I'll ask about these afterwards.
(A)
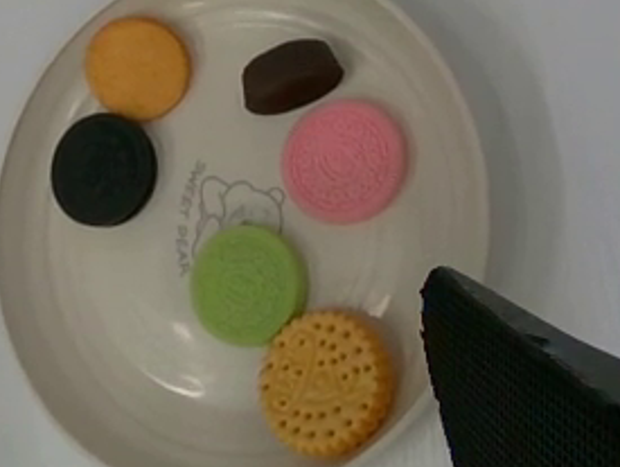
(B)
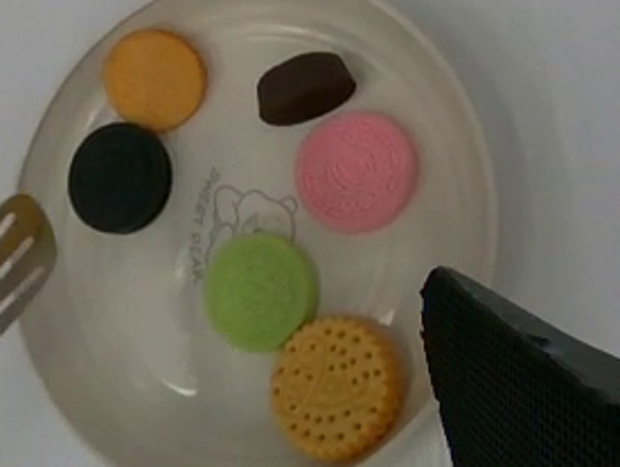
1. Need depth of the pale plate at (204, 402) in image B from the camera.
Somewhere near 34.2 cm.
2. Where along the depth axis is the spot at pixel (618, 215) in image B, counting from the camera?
Around 30.2 cm.
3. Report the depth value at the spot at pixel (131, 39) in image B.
It's roughly 35.3 cm from the lens.
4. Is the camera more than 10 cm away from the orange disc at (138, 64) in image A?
yes
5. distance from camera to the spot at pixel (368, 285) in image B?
It's 32.3 cm away.
